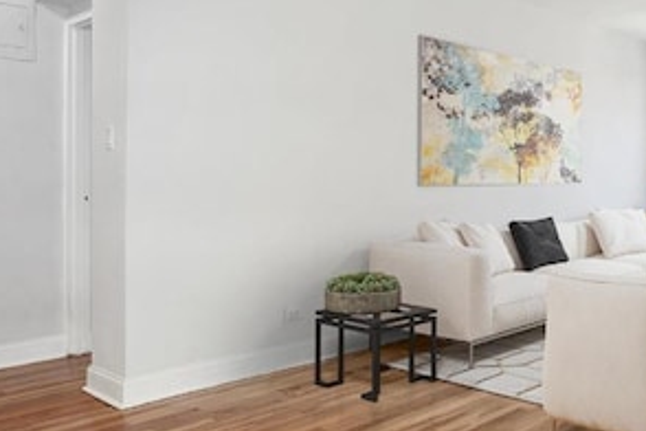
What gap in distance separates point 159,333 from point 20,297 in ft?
4.65

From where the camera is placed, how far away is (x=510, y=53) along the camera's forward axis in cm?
620

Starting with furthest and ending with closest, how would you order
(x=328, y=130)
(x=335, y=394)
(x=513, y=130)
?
1. (x=513, y=130)
2. (x=328, y=130)
3. (x=335, y=394)

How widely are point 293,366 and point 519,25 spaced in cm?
353

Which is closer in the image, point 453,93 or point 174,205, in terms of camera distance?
point 174,205

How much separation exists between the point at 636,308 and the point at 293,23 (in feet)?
9.18

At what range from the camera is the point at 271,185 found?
4636mm

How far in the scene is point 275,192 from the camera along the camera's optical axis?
4.66 m

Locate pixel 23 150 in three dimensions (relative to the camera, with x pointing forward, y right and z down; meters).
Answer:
(5.20, -1.89, -0.43)

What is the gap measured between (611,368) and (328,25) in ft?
9.50

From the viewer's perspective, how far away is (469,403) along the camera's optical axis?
12.8 feet

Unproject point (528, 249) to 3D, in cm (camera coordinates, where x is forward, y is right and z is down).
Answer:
(566, 159, 27)

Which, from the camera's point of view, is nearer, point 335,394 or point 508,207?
point 335,394

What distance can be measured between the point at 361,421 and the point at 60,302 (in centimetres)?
254

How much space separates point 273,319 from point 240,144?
108cm

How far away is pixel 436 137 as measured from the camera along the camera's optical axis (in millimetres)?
5578

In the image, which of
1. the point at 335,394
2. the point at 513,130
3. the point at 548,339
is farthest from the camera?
the point at 513,130

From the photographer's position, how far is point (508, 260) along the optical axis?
551cm

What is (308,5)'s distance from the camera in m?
4.76

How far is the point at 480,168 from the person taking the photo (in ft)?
19.6

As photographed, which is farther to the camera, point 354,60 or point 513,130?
point 513,130

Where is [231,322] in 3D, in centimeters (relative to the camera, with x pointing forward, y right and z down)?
(451, -50, 61)

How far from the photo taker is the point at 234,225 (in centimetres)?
448
